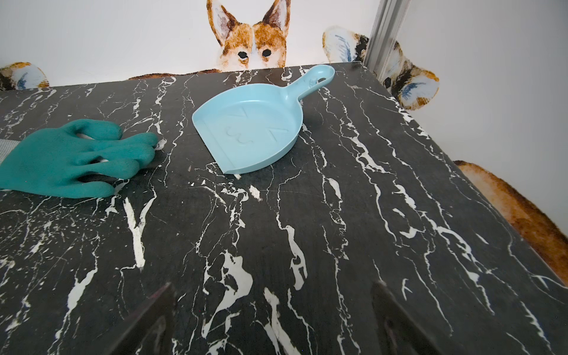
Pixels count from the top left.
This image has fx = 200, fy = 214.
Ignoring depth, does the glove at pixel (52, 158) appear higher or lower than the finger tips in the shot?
Higher.

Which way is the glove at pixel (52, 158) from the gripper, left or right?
Left.

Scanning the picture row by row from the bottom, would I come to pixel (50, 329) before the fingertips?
Yes.

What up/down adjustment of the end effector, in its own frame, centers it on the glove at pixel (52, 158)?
Up by 1cm.

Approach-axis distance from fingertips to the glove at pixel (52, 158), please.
Roughly 14cm.

